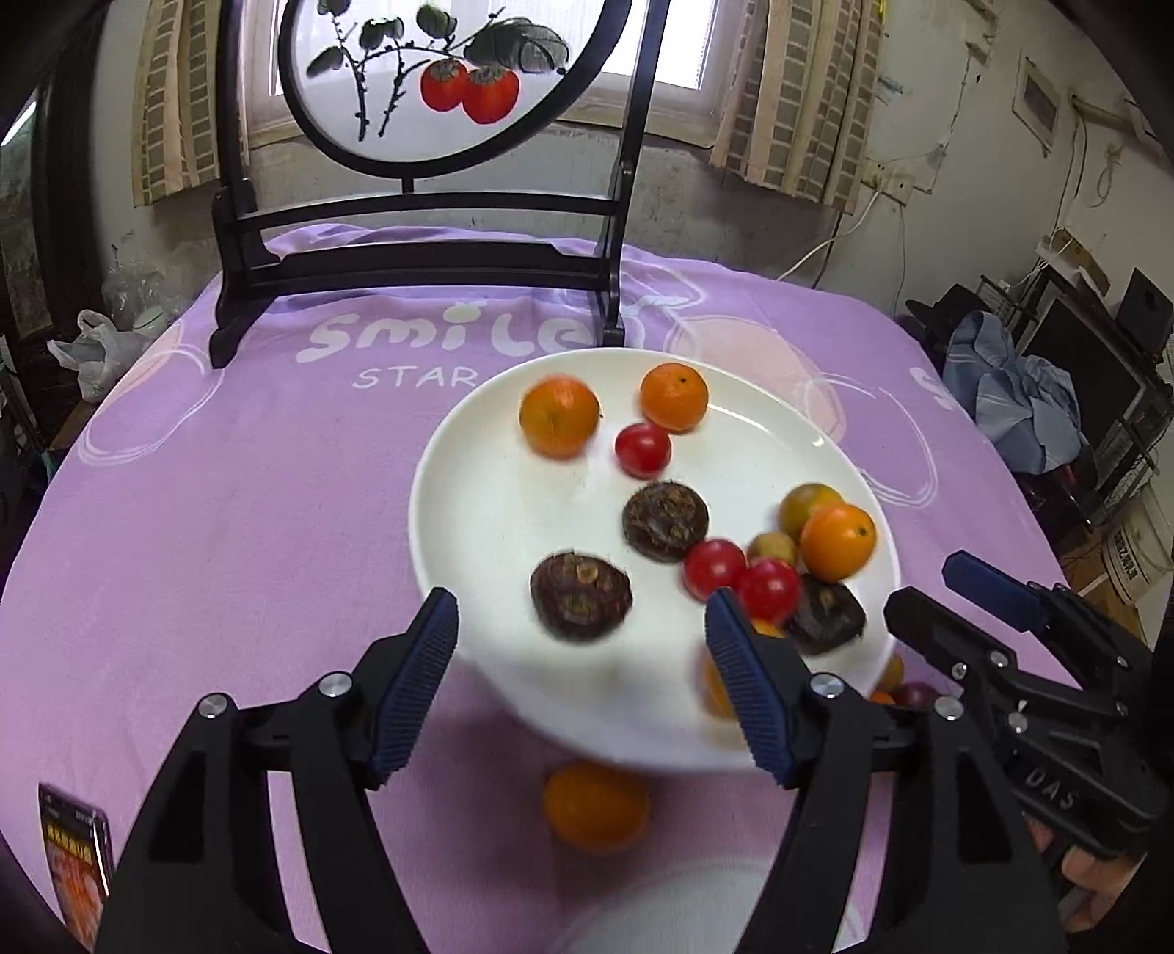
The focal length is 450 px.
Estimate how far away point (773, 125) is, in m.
0.53
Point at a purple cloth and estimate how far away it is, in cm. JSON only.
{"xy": [218, 534], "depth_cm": 18.9}
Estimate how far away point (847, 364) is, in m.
0.38
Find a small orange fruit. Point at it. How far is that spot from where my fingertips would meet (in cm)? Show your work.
Where the fingertips would meet: pixel (578, 600), depth ≈ 13.1 cm
Small orange fruit: pixel (674, 395), depth ≈ 26.7 cm
Forward = object depth - fingertip depth = 26.7 - 13.1 = 13.6 cm
Right of the fingertips ≈ 5.8 cm
Down from the fingertips ≈ -8.8 cm
Total distance = sqrt(forward^2 + right^2 + down^2) = sqrt(13.6^2 + 5.8^2 + (-8.8)^2) = 17.2 cm
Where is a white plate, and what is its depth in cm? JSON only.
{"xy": [491, 508], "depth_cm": 22.4}
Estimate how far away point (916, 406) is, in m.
0.36
